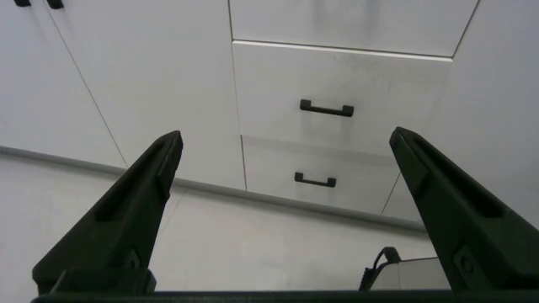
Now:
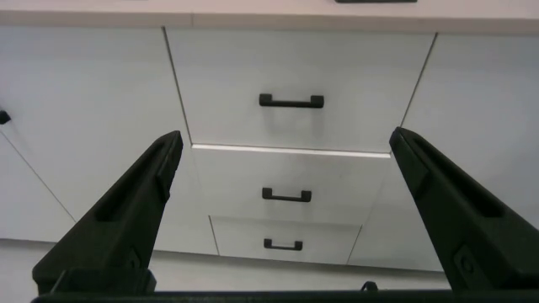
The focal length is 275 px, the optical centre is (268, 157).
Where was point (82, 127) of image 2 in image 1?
[128, 16]
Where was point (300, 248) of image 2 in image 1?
[333, 185]
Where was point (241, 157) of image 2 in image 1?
[281, 58]
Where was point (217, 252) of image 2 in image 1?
[245, 185]
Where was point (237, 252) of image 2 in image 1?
[265, 188]
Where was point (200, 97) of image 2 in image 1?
out of view
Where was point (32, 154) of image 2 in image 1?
[80, 50]
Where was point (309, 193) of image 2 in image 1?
[350, 108]
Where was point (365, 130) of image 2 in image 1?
[424, 23]
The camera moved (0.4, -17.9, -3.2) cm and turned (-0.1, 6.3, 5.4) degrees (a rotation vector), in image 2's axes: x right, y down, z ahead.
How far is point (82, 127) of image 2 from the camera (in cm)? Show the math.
In image 1: (128, 16)
Lens distortion: small
With the camera's turn undone = (128, 16) rotated by (0.1, -6.3, -5.4) degrees = (73, 22)
Disparity in y = 22 - 127 = -105 px
Pixels from centre = 22 - 157 = -135 px
Depth = (focal length * move down - pixels from centre * move ahead) / disparity = (275 * (-17.9) - (-135) * (-3.2)) / (-105) = (-4922.5 - 432) / (-105) = -5354.5 / (-105) = 51.0 cm
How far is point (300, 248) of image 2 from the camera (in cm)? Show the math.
In image 1: (333, 185)
Lens distortion: small
With the camera's turn undone = (333, 185) rotated by (0.1, -6.3, -5.4) degrees = (304, 179)
Disparity in y = 179 - 248 = -69 px
Pixels from centre = 179 - 157 = 22 px
Depth = (focal length * move down - pixels from centre * move ahead) / disparity = (275 * (-17.9) - 22 * (-3.2)) / (-69) = (-4922.5 - (-70.4)) / (-69) = -4852.1 / (-69) = 70.3 cm
